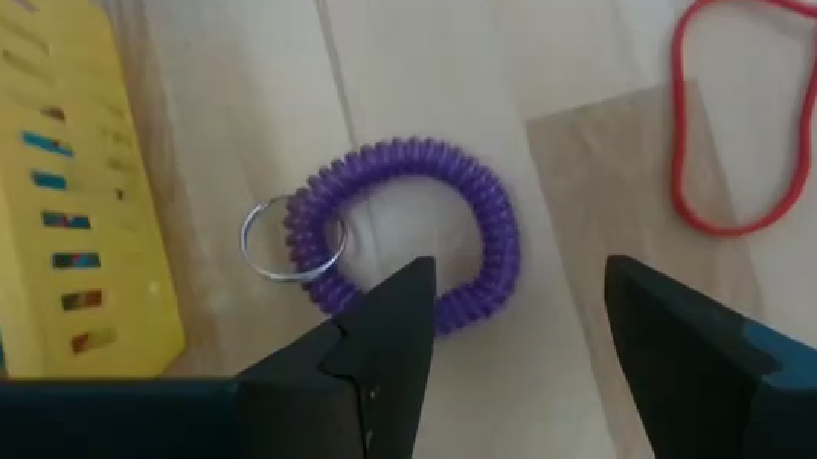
**Question:** Distance, please: fingertips to the yellow basket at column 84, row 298. (in m) No need to be exact. Just the number.
**Answer:** 0.08

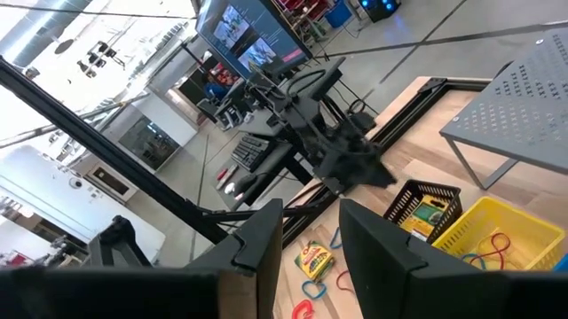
**Question:** Distance, please: fingertips to the yellow basket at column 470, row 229. (in m) No need to be exact. Just the number.
**Answer:** 0.45

